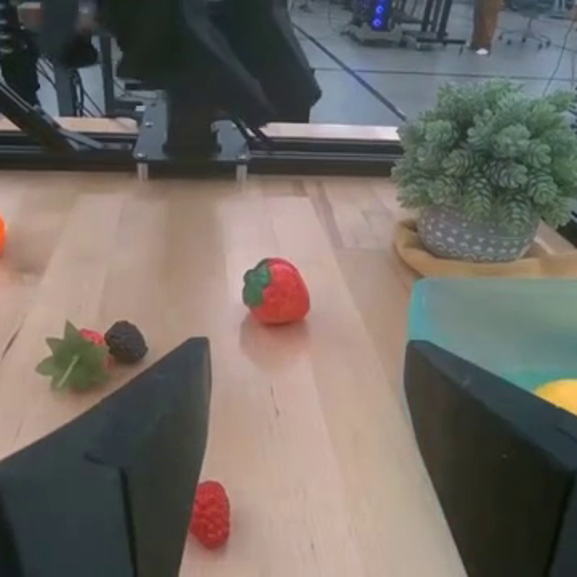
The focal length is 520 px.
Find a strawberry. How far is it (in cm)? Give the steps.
Location: (278, 302)
Edge pixels: (242, 290), (306, 290)
Size in the image = 306 - 242 = 64 px
True size ≈ 4.4 cm
Depth = focal length * true size / size in the image = 520 * 4.4 / 64 = 35.8 cm
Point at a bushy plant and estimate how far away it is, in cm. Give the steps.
Location: (494, 162)
Edge pixels: (490, 218), (516, 86)
Size in the image = sqrt((516 - 490)^2 + (218 - 86)^2) = 135 px
True size ≈ 9.7 cm
Depth = focal length * true size / size in the image = 520 * 9.7 / 135 = 37.4 cm
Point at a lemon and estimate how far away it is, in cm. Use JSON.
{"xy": [576, 395], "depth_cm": 26.7}
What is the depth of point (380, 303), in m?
0.398
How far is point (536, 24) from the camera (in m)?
4.871
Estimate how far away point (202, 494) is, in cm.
23.2
